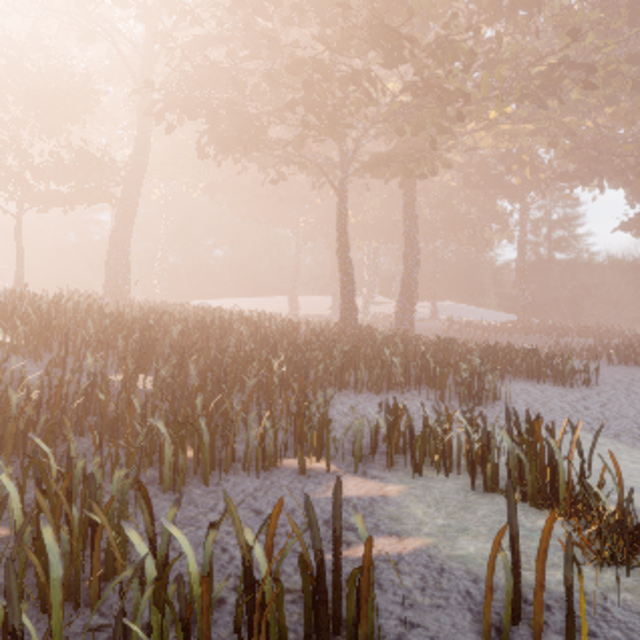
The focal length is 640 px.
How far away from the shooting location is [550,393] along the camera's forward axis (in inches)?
869

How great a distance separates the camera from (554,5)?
37.5 meters

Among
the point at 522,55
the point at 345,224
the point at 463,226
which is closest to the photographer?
the point at 345,224

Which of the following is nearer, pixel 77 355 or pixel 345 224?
pixel 77 355

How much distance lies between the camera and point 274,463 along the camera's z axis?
10639 mm

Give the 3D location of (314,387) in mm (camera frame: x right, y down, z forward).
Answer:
(-157, 1745, 16759)

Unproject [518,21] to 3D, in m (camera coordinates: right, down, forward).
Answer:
(10.79, -16.38, 35.53)

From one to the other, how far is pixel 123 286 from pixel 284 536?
32.7 m

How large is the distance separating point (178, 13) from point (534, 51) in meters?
20.1

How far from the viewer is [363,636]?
15.8 ft

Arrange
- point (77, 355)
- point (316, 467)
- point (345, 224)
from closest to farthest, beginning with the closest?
point (316, 467) → point (77, 355) → point (345, 224)

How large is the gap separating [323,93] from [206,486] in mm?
20626

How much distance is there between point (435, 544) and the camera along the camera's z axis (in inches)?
282

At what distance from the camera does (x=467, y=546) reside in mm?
7122

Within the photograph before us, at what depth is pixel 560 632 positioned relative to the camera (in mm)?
5193

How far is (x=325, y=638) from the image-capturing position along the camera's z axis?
458 centimetres

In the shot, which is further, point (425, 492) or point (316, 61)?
point (316, 61)

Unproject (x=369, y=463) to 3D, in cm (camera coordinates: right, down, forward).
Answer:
(83, 247, 1112)

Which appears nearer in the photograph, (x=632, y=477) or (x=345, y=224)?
(x=632, y=477)

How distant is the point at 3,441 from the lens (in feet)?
34.0

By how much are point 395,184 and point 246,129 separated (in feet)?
105

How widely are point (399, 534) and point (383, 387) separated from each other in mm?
12088

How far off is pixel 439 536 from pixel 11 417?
652 centimetres
